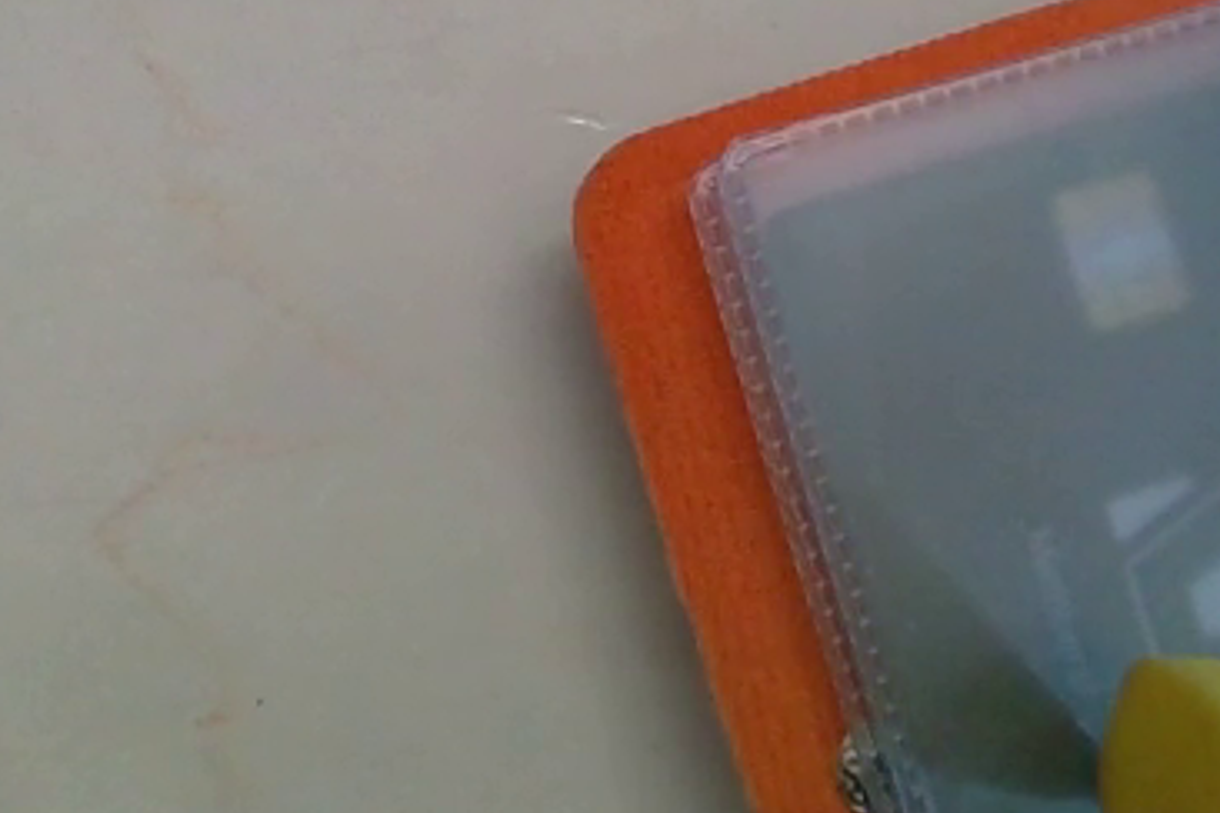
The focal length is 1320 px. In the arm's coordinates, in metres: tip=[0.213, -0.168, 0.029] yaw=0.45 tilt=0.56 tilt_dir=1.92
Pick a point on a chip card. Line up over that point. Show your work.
Chip card: at (1138, 314)
Where the gripper would land: (448, 684)
Gap right in the picture ~ 0.054 m
Gap up in the picture ~ 0.029 m
Picture right, in the arm's axes = (cos(yaw), sin(yaw)) = (cos(0.45), sin(0.45)) = (0.900, 0.435)
Picture up, in the arm's axes = (-sin(yaw), cos(yaw)) = (-0.435, 0.900)
Move = gap right * picture right + gap up * picture up = 0.054 * (0.900, 0.435) + 0.029 * (-0.435, 0.900) = (0.036, 0.050) m
New position = tip + move = (0.213, -0.168) + (0.036, 0.050) = (0.249, -0.118) m
Distance to move = sqrt(0.036**2 + 0.050**2) = 0.062 m
Lined up to begin with (within 0.02 m)? 0.062 >= 0.02, so no
